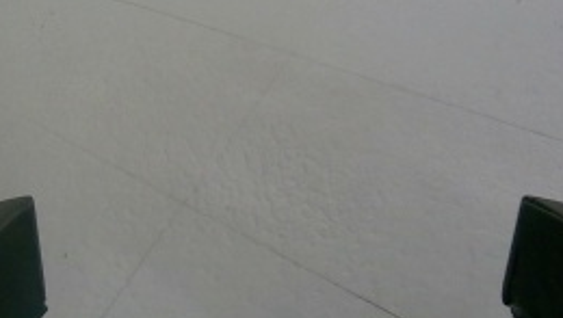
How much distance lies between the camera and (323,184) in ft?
0.646

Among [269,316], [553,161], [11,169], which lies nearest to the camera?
[269,316]

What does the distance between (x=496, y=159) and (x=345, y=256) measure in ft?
0.238

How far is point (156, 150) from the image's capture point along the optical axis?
0.703 feet

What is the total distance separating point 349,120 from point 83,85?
0.139m

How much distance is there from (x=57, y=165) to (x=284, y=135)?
0.109m

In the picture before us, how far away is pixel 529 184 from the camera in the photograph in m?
0.189

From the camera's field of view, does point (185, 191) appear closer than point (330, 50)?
Yes

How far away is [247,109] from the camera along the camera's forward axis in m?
0.221

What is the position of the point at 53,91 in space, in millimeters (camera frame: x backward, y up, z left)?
(-241, 36, 122)

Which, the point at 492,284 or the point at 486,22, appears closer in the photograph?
the point at 492,284

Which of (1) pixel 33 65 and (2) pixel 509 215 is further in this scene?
(1) pixel 33 65

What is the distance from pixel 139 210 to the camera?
0.199 meters

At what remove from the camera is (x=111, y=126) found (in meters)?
0.225

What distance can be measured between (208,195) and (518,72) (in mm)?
144

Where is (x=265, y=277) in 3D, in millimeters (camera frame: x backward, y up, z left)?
(-178, -46, 7)

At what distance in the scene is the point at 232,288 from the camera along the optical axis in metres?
0.177

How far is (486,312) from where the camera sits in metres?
0.166

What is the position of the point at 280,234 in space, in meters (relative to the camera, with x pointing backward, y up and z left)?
(-0.187, -0.030, 0.001)

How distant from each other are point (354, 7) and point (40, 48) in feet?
0.579

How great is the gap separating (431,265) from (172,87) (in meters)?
0.144

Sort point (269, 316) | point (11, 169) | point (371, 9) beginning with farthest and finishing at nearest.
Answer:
point (371, 9) > point (11, 169) > point (269, 316)

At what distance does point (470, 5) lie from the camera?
241 millimetres
